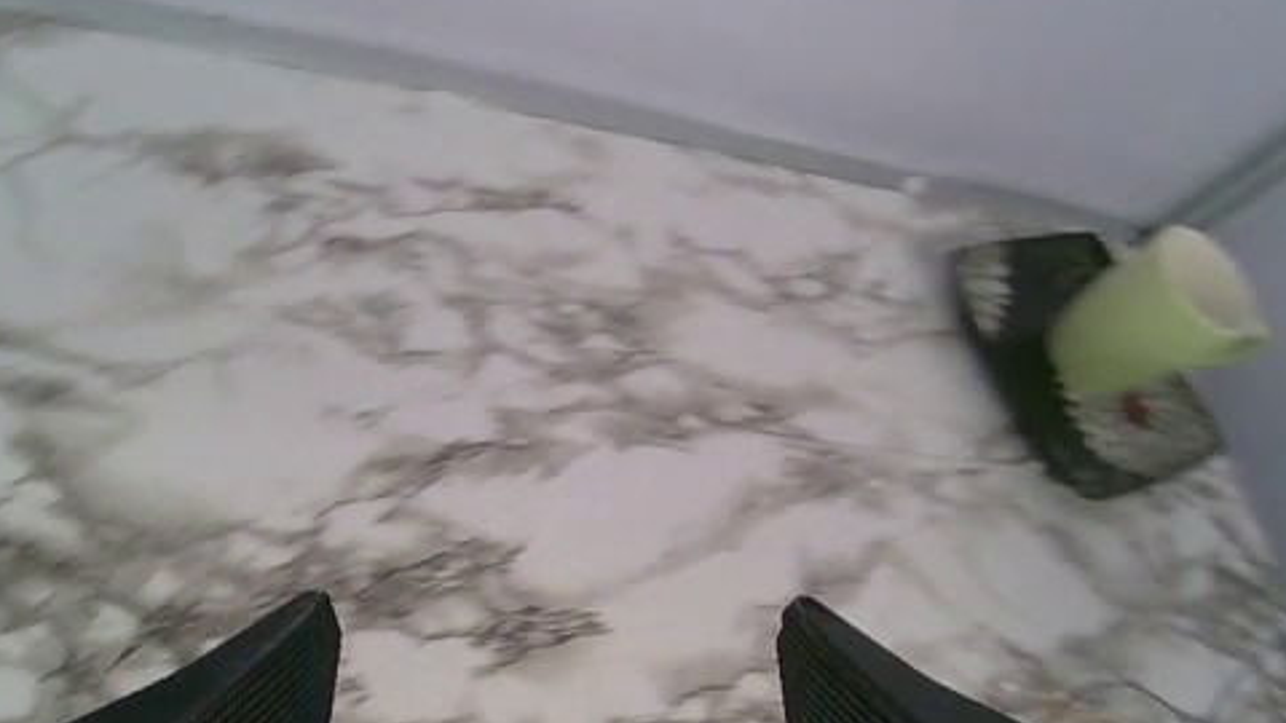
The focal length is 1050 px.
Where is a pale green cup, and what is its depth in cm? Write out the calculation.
Location: (1174, 309)
Edge pixels: (1127, 251), (1169, 372)
Span in pixels = √((1169 - 1127)² + (372 - 251)²) = 128 px
Real span ≈ 8.3 cm
Distance = focal length · real span / span in pixels = 1050 · 8.3 / 128 = 68.1 cm
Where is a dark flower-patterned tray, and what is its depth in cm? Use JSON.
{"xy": [1121, 443], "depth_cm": 72.3}
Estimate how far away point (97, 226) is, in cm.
47.4
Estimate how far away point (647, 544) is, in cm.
52.9
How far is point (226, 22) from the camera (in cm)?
55.9
